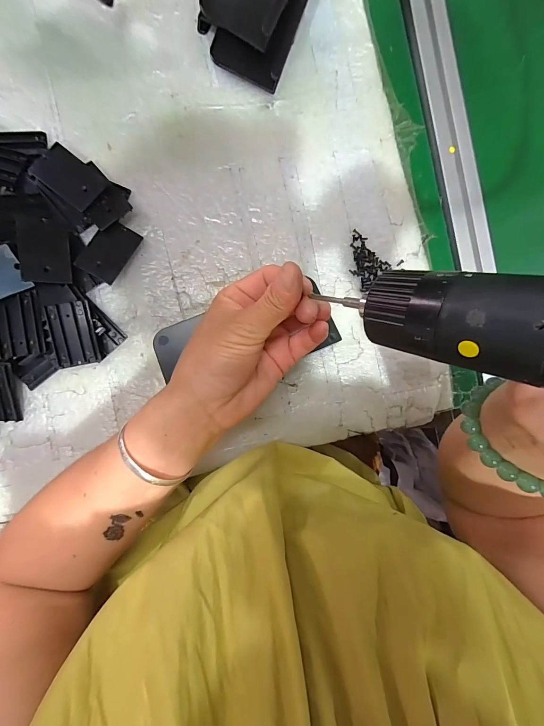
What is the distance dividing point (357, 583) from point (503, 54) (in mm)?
547

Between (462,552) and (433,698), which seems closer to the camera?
(433,698)

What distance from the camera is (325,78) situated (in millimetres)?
321

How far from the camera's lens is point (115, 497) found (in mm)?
205

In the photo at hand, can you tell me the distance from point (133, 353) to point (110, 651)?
0.706 ft

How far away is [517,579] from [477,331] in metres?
0.198

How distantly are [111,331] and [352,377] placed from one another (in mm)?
236

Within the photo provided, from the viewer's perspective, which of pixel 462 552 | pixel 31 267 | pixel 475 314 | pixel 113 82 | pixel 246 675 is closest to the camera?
pixel 475 314

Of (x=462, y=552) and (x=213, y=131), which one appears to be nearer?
(x=462, y=552)

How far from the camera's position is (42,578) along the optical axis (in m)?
0.203

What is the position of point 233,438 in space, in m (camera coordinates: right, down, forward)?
(-0.037, 0.073, 0.303)

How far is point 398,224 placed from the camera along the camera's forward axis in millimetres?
324

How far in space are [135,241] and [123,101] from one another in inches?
5.29

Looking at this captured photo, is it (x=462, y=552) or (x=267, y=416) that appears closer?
(x=462, y=552)

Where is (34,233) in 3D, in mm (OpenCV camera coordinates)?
(-200, -108, 263)

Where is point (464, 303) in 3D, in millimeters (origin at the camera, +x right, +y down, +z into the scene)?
(64, -20, 104)

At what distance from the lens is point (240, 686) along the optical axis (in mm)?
130

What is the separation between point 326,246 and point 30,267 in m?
0.266

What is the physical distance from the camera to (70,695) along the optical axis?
5.40 inches

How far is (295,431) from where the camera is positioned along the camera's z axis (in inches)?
12.35

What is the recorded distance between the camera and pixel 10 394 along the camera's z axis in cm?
27.8

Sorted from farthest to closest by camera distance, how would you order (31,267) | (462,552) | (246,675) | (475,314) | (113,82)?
(113,82) > (31,267) > (462,552) > (246,675) > (475,314)

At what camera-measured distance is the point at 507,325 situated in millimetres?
95
